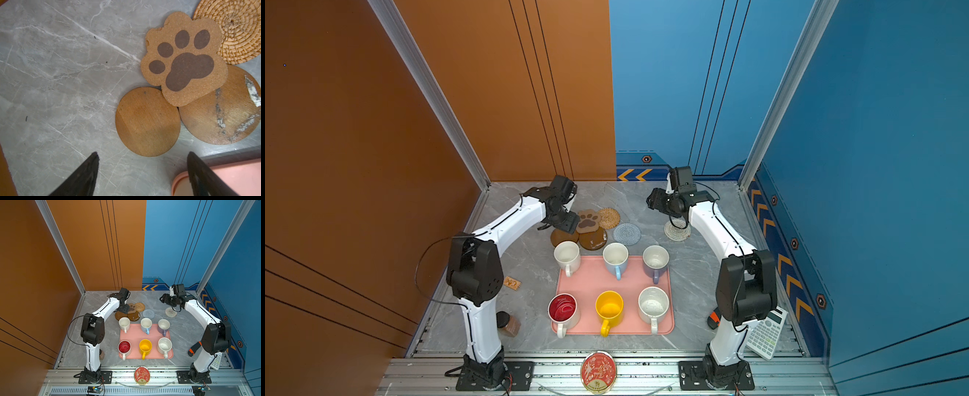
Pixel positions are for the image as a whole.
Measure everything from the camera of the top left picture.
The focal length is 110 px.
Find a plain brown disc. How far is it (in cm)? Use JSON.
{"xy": [148, 121], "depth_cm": 18.2}
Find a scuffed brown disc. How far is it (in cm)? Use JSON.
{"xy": [227, 115], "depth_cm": 15.7}
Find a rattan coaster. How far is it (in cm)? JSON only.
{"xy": [240, 28], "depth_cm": 15.1}
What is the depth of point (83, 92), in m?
0.211
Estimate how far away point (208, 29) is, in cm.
15.1
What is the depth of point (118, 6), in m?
0.187
